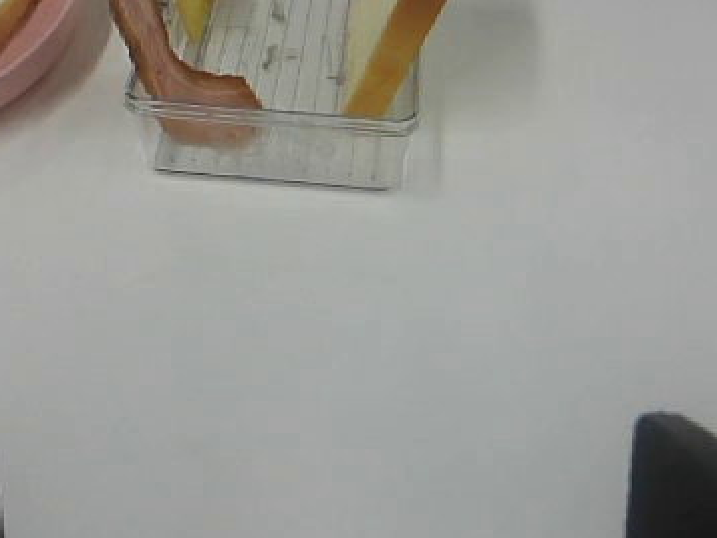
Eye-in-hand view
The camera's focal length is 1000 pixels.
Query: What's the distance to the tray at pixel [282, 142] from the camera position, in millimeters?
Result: 452
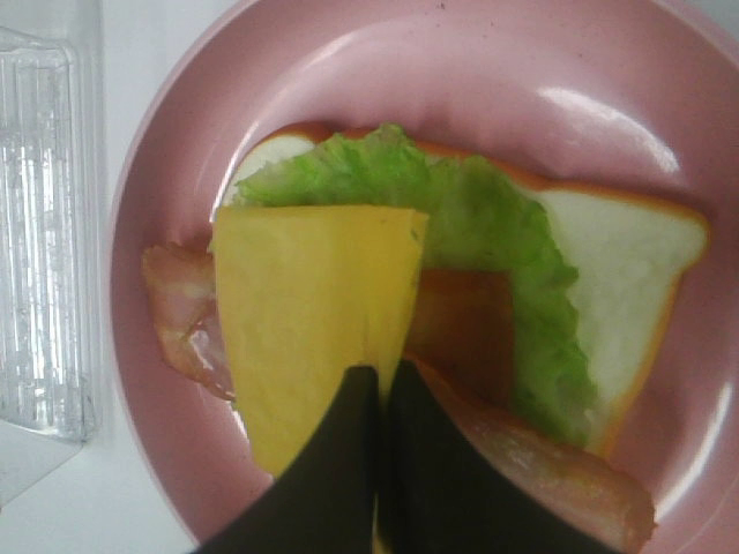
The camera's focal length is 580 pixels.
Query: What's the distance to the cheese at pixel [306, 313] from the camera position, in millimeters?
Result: 139
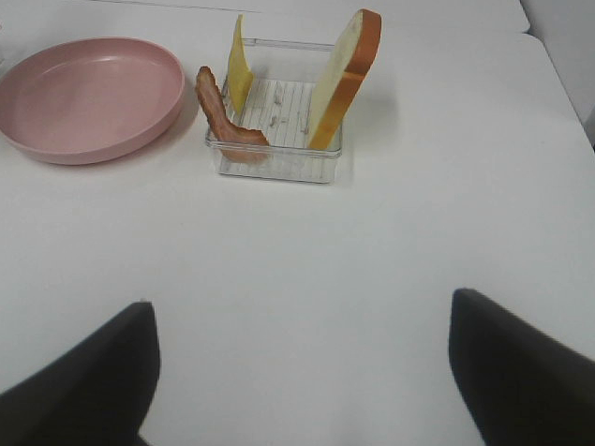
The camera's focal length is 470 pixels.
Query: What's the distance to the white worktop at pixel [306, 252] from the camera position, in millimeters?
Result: 417
